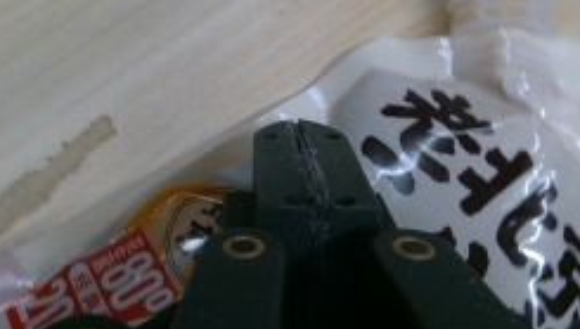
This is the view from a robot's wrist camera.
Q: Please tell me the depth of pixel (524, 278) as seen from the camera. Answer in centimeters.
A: 9.6 cm
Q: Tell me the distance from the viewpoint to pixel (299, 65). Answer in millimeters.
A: 125 mm
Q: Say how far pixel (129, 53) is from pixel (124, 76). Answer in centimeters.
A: 0.6 cm
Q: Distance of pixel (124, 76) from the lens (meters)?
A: 0.119 m
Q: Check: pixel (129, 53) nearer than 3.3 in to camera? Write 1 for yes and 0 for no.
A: 0
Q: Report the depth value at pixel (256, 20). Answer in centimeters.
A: 12.6 cm
